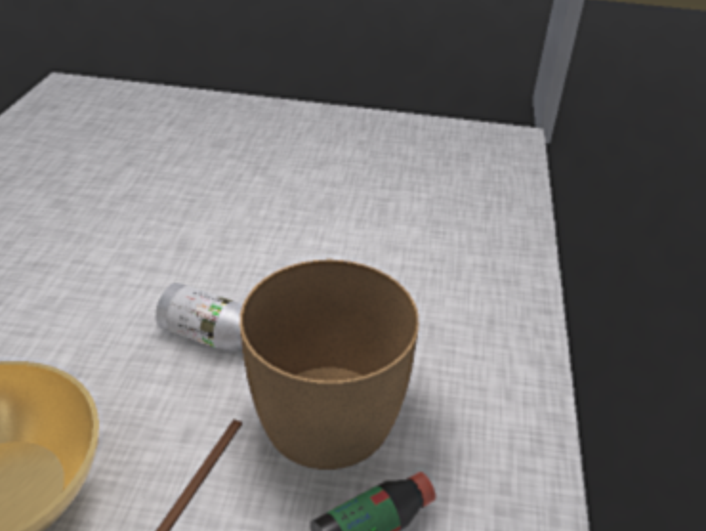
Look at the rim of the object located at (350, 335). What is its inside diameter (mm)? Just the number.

162

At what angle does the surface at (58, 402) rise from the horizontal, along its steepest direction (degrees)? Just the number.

62

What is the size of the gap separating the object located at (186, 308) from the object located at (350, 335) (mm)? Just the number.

29

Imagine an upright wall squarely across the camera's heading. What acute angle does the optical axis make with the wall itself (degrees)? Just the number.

51

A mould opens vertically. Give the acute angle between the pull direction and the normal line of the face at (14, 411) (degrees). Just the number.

55

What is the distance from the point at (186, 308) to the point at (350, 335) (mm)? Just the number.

188

